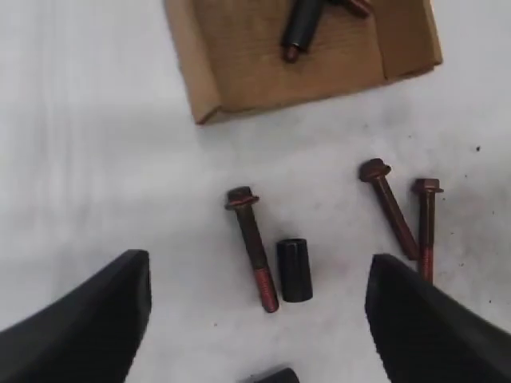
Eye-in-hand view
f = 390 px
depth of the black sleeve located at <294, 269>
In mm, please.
approximately 220 mm
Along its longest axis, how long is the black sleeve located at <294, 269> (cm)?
approximately 4 cm
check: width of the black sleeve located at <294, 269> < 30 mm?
yes
